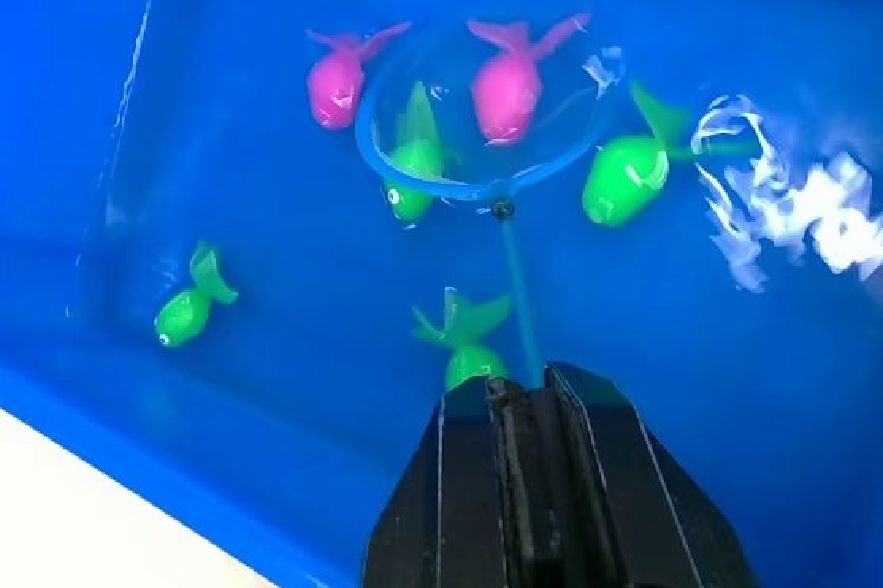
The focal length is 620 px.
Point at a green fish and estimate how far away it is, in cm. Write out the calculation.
Location: (184, 314)
Edges: (173, 346), (218, 269)
Span in pixels = √((218 - 173)² + (346 - 269)²) = 89 px
True span ≈ 3.0 cm
Depth = focal length × true span / span in pixels = 620 × 3.0 / 89 = 20.9 cm
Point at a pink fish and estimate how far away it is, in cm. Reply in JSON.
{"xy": [508, 84], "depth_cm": 15.3}
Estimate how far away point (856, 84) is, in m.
0.131
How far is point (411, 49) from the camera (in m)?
0.171
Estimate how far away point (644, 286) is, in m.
0.149
